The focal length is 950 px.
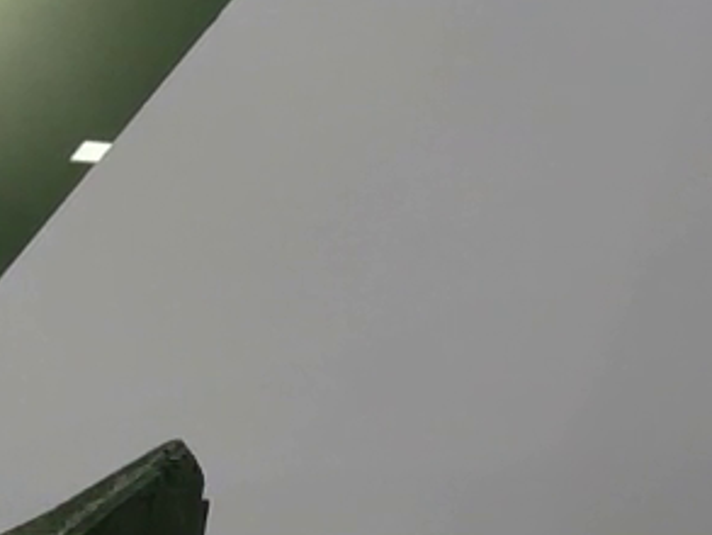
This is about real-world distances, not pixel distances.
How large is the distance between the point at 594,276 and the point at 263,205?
0.25 m

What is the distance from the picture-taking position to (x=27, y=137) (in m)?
3.10

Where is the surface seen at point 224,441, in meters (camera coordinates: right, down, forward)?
(-0.102, 0.138, 0.760)

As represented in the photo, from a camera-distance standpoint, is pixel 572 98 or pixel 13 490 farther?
pixel 13 490

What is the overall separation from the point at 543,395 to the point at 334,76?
11.03 inches

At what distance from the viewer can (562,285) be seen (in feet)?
2.25

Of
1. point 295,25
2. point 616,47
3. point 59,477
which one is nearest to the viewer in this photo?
point 616,47

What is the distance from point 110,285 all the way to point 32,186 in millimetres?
2684

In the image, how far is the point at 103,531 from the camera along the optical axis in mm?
111

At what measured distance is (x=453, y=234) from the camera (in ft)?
2.30

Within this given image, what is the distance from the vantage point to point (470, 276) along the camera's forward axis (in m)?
0.70

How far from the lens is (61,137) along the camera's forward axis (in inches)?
126.73

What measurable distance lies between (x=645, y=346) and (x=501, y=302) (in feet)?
0.36

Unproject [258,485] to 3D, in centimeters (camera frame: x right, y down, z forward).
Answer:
(-7.6, 17.3, 75.7)

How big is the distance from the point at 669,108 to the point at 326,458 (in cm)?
36.6

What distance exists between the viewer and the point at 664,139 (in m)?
0.66

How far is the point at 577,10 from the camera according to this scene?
66.6 cm

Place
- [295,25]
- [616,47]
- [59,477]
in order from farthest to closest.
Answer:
[59,477] > [295,25] > [616,47]

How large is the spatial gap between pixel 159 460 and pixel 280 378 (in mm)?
612

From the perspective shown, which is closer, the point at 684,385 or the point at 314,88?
the point at 684,385

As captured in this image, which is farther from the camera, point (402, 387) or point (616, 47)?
point (402, 387)

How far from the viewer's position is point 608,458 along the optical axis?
68.9 centimetres

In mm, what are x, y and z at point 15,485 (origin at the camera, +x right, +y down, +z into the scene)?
(-279, 181, 806)
